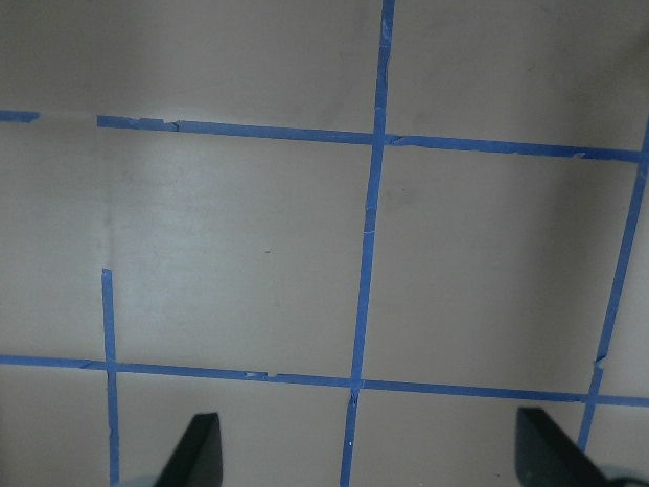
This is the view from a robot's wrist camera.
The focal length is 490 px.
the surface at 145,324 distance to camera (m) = 0.479
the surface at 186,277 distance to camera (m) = 0.467
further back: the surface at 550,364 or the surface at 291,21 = surface at 550,364
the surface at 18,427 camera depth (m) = 0.509
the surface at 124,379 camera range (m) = 0.493
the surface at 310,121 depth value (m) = 0.431
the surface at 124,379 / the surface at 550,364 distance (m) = 0.426
